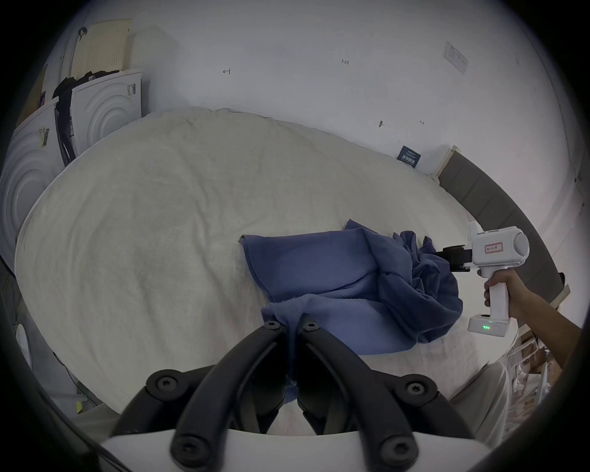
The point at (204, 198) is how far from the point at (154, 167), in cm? 19.1 cm.
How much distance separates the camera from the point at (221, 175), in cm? 33.1 cm.
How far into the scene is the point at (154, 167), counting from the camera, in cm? 29.8 cm.
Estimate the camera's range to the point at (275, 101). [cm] 81.6 cm.
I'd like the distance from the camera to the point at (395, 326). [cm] 18.3 cm.
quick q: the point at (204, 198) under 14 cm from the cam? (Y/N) N.
